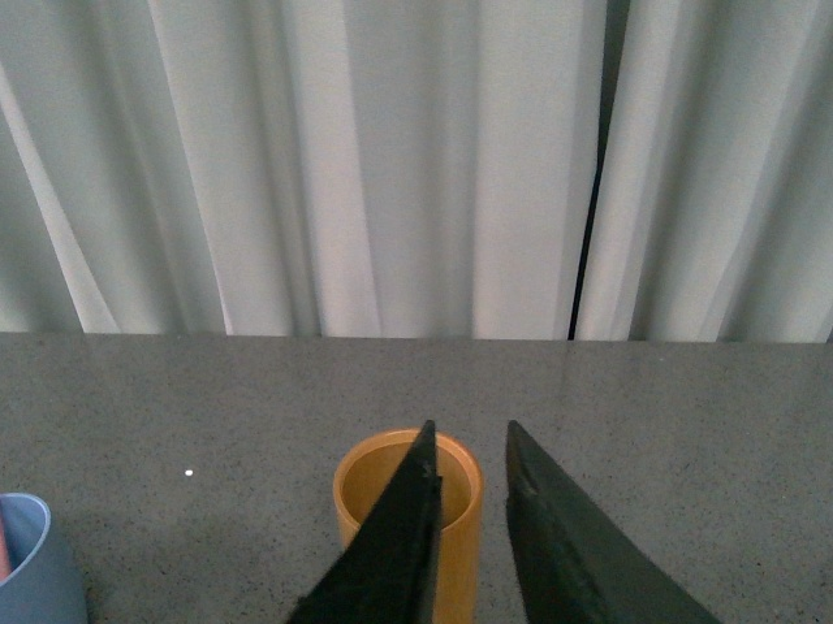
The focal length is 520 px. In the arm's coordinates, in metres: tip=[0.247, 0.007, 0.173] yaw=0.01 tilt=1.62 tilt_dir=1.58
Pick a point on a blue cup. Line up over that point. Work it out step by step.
Blue cup: at (34, 564)
Spot straight below the gripper: below the picture
Gap right in the picture ≈ -0.223 m
Gap up in the picture ≈ 0.107 m
Picture right, in the arm's axes = (cos(yaw), sin(yaw)) = (cos(0.01), sin(0.01)) = (1.000, 0.010)
Picture up, in the arm's axes = (-sin(yaw), cos(yaw)) = (-0.010, 1.000)
Move = gap right · picture right + gap up · picture up = -0.223 · (1.000, 0.010) + 0.107 · (-0.010, 1.000) = (-0.224, 0.105) m
Target = tip + move = (0.247, 0.007) + (-0.224, 0.105) = (0.023, 0.112) m
Distance to move = √((-0.224)² + 0.105²) = 0.247 m
Already lined up (within 0.02 m)? 0.247 ≥ 0.02, so no
